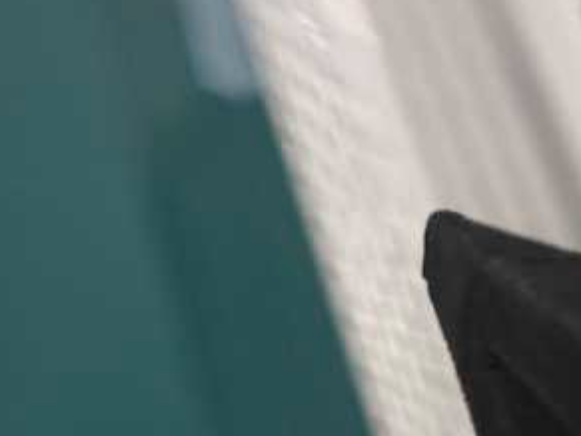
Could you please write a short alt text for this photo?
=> A blurry close-up shows a dark pointed tip in front of a pale textured surface beside a smooth area.
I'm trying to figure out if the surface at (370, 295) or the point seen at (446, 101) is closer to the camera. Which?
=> The surface at (370, 295)
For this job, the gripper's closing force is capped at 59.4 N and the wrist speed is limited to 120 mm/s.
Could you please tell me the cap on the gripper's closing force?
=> 59.4 N
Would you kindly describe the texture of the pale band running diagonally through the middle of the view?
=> Bumpy, woven-looking
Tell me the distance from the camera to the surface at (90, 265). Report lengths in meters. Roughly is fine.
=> Approx. 0.40 metres
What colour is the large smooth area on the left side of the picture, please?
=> It is a dark teal green.
